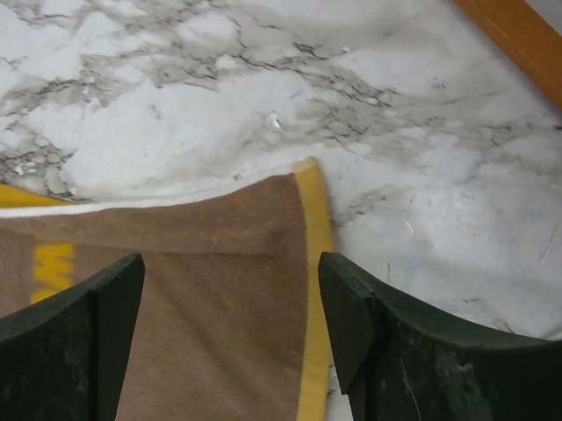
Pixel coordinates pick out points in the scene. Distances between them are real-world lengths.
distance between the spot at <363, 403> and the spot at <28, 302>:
28.9 centimeters.
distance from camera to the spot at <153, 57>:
26.0 centimeters.
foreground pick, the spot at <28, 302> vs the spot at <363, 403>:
The spot at <363, 403>.
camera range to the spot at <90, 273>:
27.1 centimeters.
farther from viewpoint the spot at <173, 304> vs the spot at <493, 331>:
The spot at <173, 304>.
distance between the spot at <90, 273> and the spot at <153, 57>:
16.3 centimeters.
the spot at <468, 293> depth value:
21.9 centimeters.
